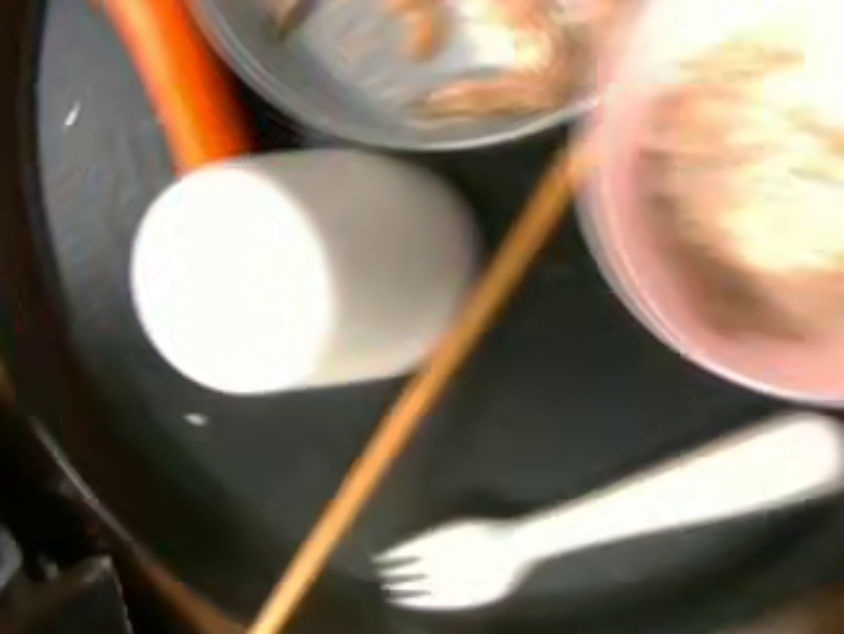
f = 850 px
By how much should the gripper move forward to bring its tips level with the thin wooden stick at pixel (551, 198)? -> The thin wooden stick at pixel (551, 198): 19.0cm.
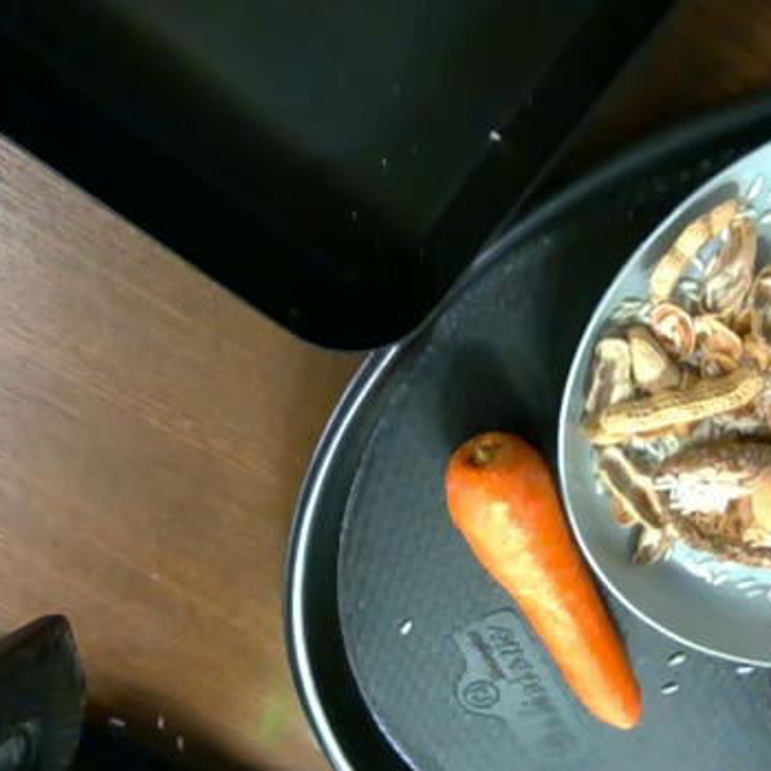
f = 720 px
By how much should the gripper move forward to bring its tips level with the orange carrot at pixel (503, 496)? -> The orange carrot at pixel (503, 496): 10.4cm.
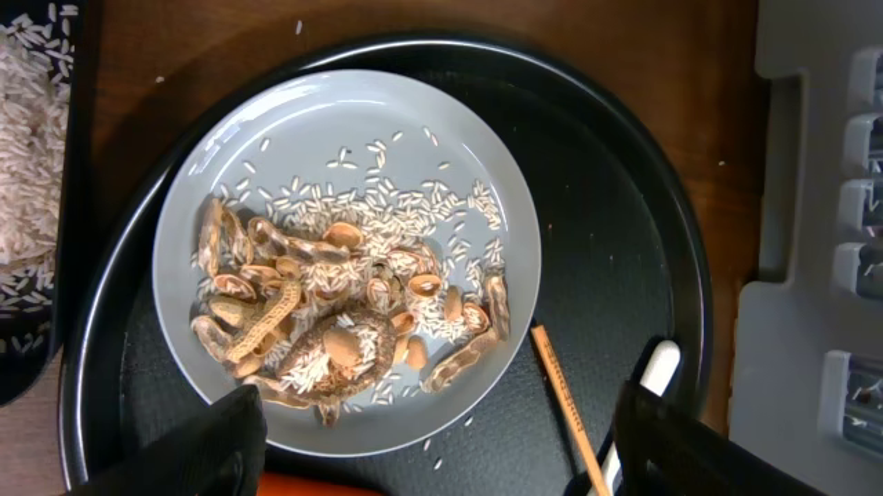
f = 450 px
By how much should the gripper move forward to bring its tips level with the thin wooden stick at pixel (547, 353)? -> The thin wooden stick at pixel (547, 353): 14.6cm.
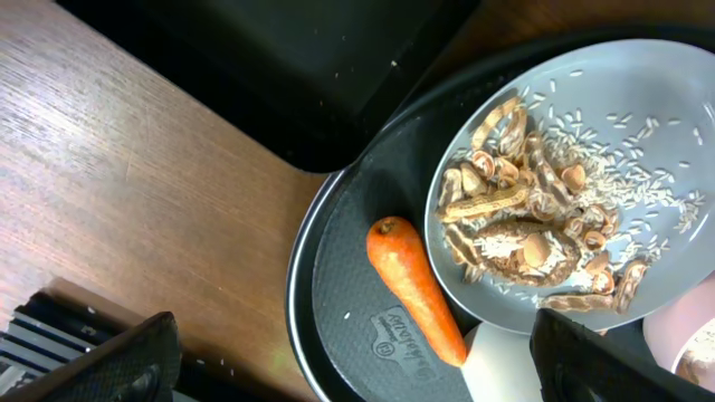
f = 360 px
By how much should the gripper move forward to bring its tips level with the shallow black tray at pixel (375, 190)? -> The shallow black tray at pixel (375, 190): 12.8cm.
